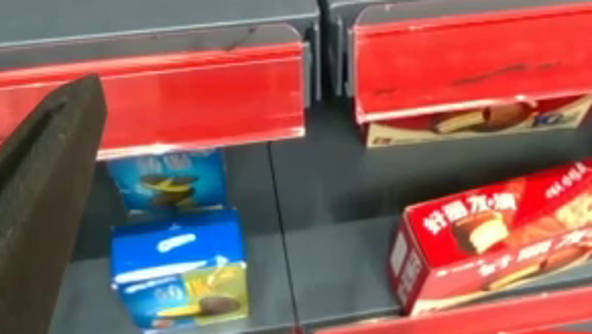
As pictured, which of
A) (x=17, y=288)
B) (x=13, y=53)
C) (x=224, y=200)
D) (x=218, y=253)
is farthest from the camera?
(x=224, y=200)

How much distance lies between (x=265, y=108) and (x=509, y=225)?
343mm

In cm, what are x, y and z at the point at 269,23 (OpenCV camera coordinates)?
(-1.0, -5.4, 24.7)

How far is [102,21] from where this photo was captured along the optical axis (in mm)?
245

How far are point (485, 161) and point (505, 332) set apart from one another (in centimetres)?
17.0

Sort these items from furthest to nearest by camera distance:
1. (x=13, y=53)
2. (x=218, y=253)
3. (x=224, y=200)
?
1. (x=224, y=200)
2. (x=218, y=253)
3. (x=13, y=53)

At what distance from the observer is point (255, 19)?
24.7cm

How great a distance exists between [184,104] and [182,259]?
0.891 ft

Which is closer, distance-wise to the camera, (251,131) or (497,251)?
(251,131)

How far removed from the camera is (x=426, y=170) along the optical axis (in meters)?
0.68

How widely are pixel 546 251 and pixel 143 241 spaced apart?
329mm

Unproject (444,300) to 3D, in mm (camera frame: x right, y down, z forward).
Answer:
(131, 116, 587)

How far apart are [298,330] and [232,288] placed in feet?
0.31

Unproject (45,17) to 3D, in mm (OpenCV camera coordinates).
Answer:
(-93, -56, 246)

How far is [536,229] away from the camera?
0.54 m

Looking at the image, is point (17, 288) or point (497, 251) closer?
point (17, 288)

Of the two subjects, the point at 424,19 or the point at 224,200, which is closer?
the point at 424,19

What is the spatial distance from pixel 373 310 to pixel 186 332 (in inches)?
6.60

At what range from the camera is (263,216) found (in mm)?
656

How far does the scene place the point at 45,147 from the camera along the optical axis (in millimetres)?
100

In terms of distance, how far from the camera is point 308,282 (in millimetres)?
627

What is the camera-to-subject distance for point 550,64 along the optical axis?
0.26 metres

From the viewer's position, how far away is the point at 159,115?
250mm
